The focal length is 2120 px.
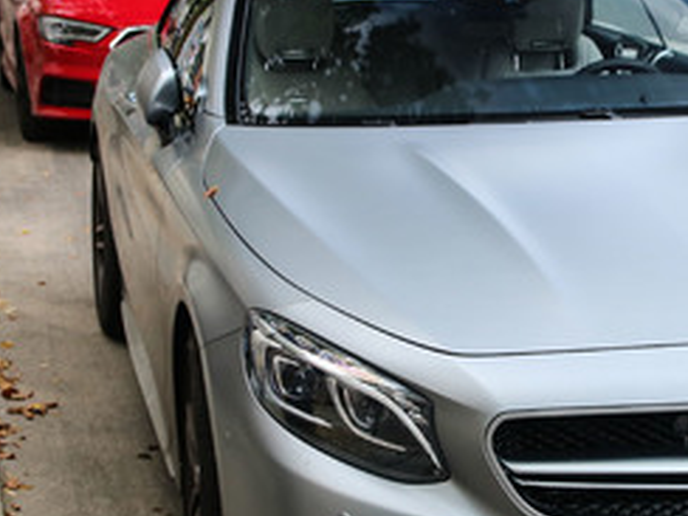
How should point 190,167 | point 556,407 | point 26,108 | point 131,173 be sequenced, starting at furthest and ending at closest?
point 26,108, point 131,173, point 190,167, point 556,407

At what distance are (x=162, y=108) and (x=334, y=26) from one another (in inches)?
20.3

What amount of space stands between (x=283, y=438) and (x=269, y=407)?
0.09 meters

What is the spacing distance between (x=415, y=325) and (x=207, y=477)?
0.66 m

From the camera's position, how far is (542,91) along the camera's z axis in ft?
18.2

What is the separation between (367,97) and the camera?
18.0 ft

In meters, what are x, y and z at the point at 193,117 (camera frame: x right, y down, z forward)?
(-0.39, -0.37, 5.61)

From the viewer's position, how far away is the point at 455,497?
12.9ft

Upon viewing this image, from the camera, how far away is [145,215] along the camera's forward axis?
5732 millimetres

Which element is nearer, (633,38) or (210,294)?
(210,294)

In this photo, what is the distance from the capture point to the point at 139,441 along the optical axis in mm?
6390

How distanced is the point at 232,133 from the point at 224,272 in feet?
2.83

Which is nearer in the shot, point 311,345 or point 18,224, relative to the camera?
point 311,345

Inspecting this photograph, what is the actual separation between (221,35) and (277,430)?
6.30 feet

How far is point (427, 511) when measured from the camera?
3.91 m

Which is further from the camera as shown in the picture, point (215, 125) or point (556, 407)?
point (215, 125)

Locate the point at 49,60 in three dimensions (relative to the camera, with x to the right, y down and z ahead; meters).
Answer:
(-1.66, -1.11, 12.21)

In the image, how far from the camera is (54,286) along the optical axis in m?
8.71

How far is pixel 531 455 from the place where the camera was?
393cm

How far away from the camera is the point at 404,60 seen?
5631mm

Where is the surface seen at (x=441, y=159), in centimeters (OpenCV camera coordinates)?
(23, -23, 499)

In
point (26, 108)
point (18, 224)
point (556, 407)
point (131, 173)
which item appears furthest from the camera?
point (26, 108)

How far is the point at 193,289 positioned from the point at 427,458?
3.03ft
